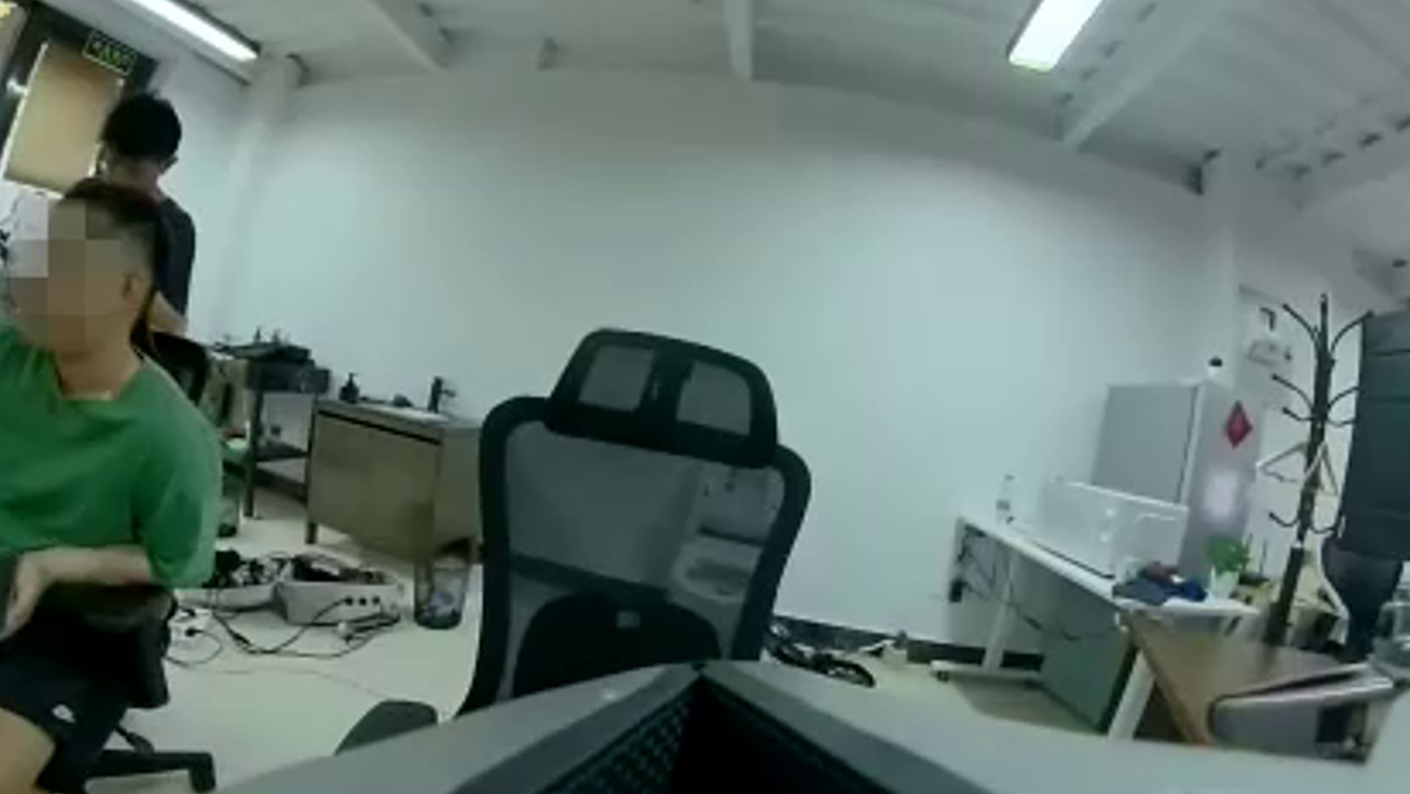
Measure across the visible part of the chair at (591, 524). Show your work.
True size ≈ 46.1 cm
Edge pixels: (481, 516), (792, 539)
Size in the image = √((792 - 481)² + (539 - 516)²) = 312 px
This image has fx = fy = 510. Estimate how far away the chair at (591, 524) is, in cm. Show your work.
Distance = focal length × true size / size in the image = 510 × 46.1 / 312 = 75.4 cm
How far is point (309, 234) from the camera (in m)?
2.556
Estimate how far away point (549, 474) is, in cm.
71.2
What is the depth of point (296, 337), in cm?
256.9
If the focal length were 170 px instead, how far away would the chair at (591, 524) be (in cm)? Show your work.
Distance = focal length × true size / size in the image = 170 × 46.1 / 312 = 25.1 cm
